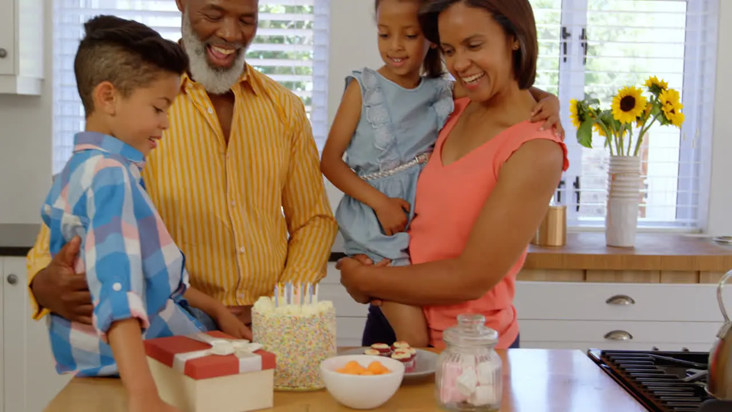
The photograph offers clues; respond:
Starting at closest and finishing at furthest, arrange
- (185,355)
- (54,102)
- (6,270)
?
(185,355)
(6,270)
(54,102)

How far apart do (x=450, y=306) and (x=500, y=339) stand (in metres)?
0.15

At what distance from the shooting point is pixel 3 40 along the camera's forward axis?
10.4 ft

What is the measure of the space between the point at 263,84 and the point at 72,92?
1.96m

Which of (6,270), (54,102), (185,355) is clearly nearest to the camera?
(185,355)

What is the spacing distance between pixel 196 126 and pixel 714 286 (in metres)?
2.15

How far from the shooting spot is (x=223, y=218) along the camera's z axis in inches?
72.6

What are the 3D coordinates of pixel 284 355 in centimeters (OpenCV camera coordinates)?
(-14, 25, 138)

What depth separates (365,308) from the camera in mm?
3037

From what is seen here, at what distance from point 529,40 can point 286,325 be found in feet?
2.67

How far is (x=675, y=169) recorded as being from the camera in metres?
3.87

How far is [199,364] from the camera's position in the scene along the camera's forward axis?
1.23m

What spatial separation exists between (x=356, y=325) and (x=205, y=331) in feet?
4.90

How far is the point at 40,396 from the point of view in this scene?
9.98 feet

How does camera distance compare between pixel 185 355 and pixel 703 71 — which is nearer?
pixel 185 355

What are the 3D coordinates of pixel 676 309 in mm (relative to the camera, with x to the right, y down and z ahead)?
(1169, 391, 3057)

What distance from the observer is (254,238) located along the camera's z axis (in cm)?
187

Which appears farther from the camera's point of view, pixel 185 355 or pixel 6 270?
pixel 6 270

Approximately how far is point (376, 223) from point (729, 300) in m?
1.77

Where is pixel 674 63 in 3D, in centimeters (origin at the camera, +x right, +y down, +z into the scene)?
(145, -67, 382)

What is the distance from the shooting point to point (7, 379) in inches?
119

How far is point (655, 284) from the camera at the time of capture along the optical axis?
307cm

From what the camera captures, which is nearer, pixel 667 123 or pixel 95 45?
pixel 95 45
